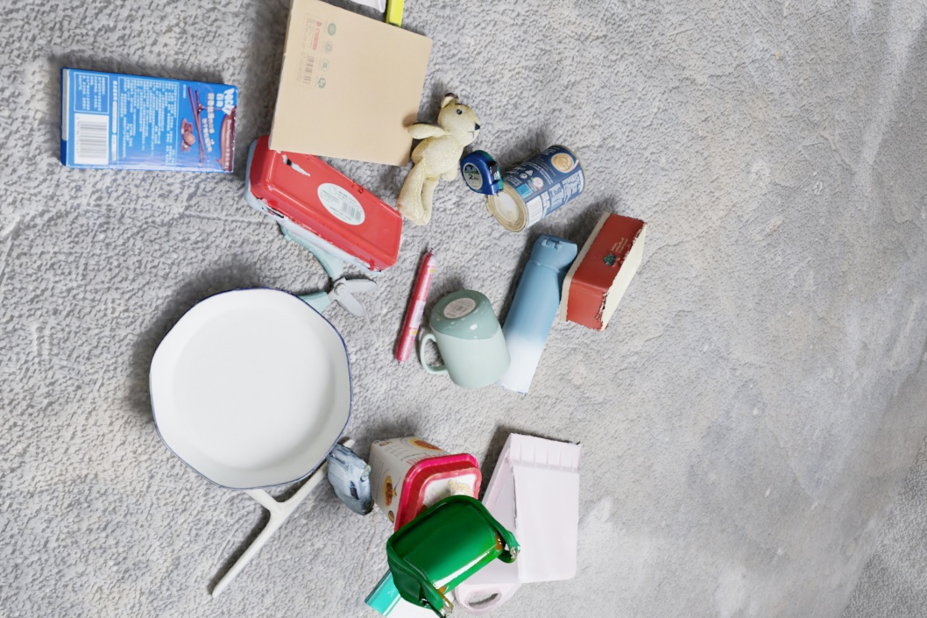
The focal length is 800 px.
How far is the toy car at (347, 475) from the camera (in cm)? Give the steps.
Edge pixels: (347, 447), (353, 511)
Actual span across the view ≈ 7.9 cm
Span in the image = √((353 - 347)² + (511 - 447)²) = 64 px
Distance = focal length × actual span / span in the image = 800 × 7.9 / 64 = 98.8 cm
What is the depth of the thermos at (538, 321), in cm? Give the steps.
Edge pixels: (558, 237), (503, 387)
Actual span across the view ≈ 22.1 cm
Span in the image = √((558 - 503)² + (387 - 237)²) = 160 px
Distance = focal length × actual span / span in the image = 800 × 22.1 / 160 = 110.5 cm
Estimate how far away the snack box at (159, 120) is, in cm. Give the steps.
Edge pixels: (61, 118), (236, 123)
Actual span across the view ≈ 16.2 cm
Span in the image = √((236 - 61)² + (123 - 118)²) = 175 px
Distance = focal length × actual span / span in the image = 800 × 16.2 / 175 = 74.1 cm
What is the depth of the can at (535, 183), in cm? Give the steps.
Edge pixels: (492, 215), (579, 160)
Actual span across the view ≈ 13.2 cm
Span in the image = √((579 - 492)² + (215 - 160)²) = 103 px
Distance = focal length × actual span / span in the image = 800 × 13.2 / 103 = 102.5 cm
